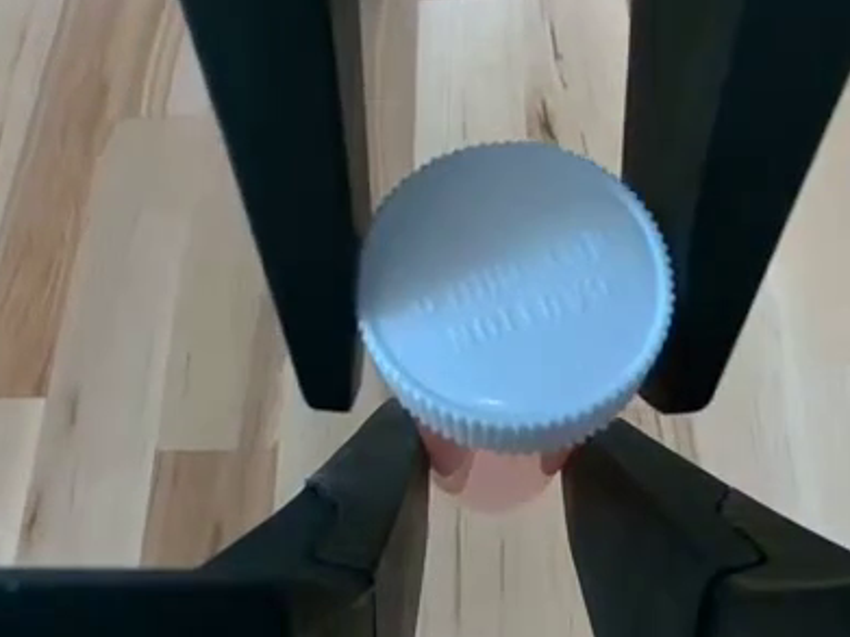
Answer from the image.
Give your best guess for how wide the white cap seen at (516, 285) is. I need it in mm. 28 millimetres
Range to the white cap seen at (516, 285)? I need it in mm. 63 millimetres
